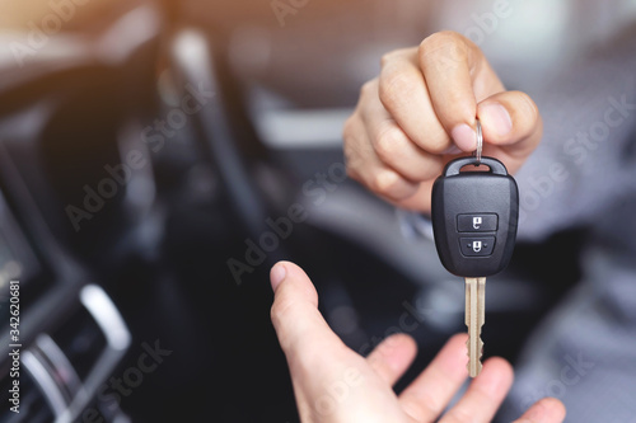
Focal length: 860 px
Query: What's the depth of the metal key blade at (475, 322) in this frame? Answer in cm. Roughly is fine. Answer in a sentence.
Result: Measured from the camera, the metal key blade at (475, 322) is 36 cm away.
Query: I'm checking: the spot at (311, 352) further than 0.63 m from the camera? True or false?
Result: false
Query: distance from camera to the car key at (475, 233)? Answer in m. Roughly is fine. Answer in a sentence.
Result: The range from the camera to the car key at (475, 233) is 0.35 m.
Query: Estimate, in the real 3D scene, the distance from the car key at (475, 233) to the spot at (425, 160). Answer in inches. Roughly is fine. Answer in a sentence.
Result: The Euclidean distance from the car key at (475, 233) to the spot at (425, 160) measures 2 in.
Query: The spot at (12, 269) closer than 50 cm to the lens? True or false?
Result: true
